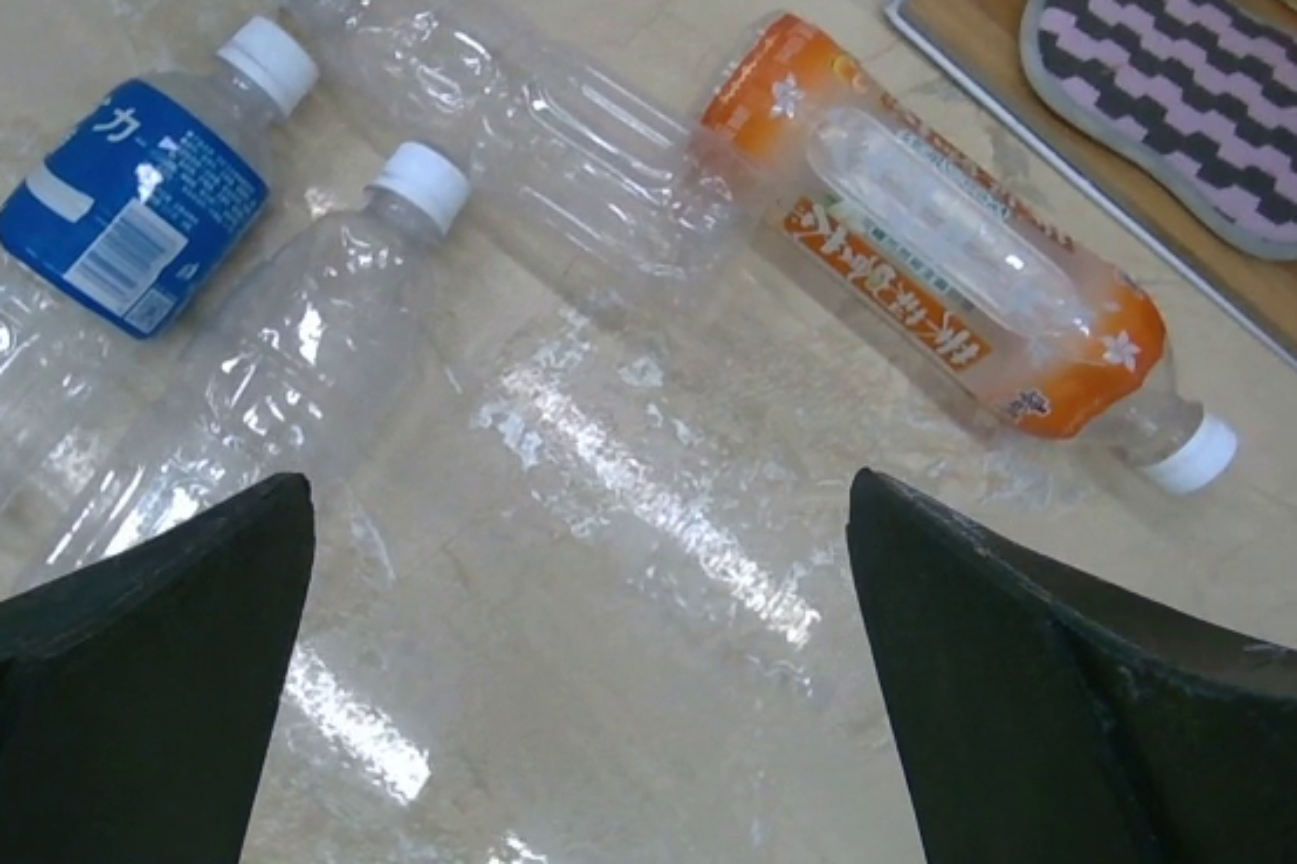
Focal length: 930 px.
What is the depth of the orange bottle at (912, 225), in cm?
31.8
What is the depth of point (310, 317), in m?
0.30
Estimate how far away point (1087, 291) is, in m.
0.30
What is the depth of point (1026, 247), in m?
0.30
